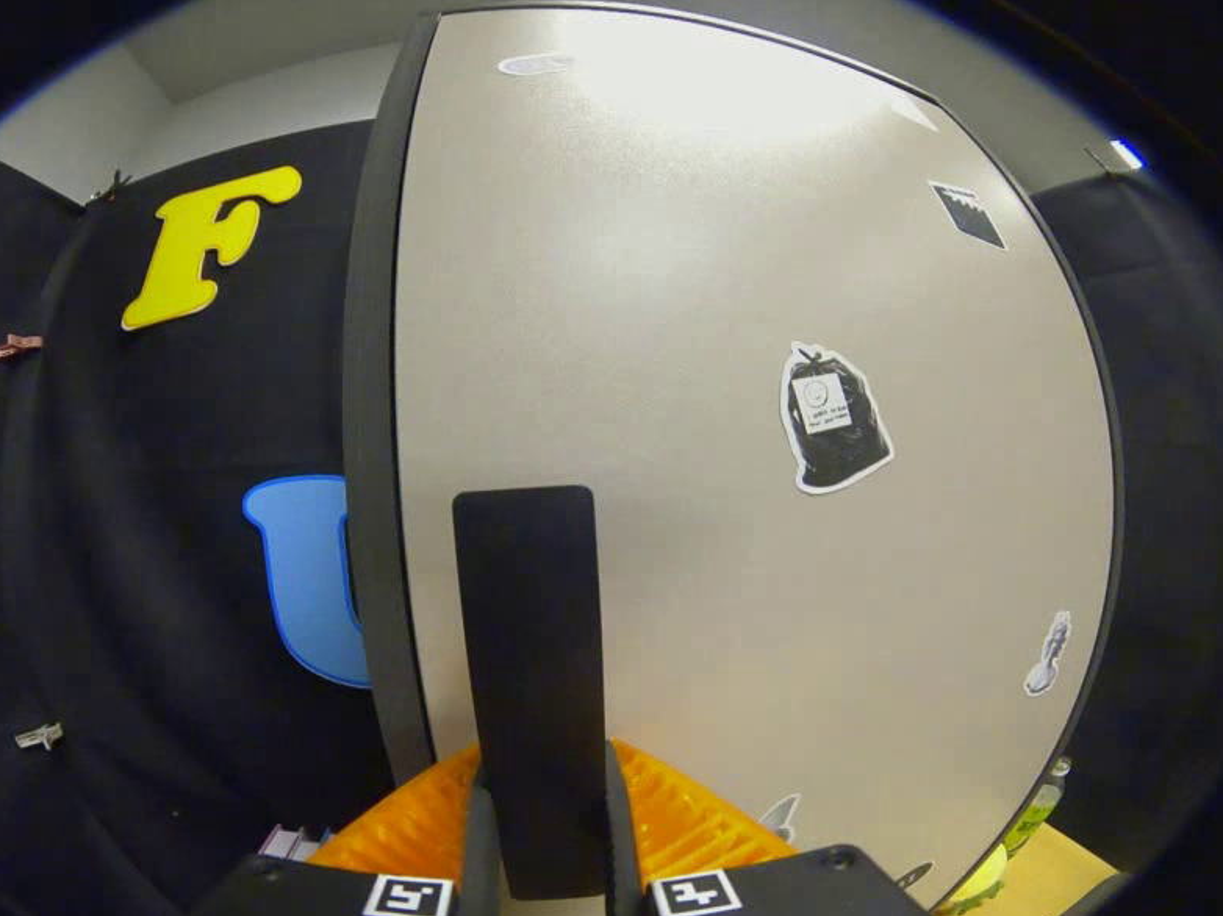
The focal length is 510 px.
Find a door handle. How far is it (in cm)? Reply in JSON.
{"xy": [527, 683], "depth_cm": 10.4}
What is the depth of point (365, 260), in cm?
13.1
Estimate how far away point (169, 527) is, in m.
0.498
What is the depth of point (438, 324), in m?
0.132
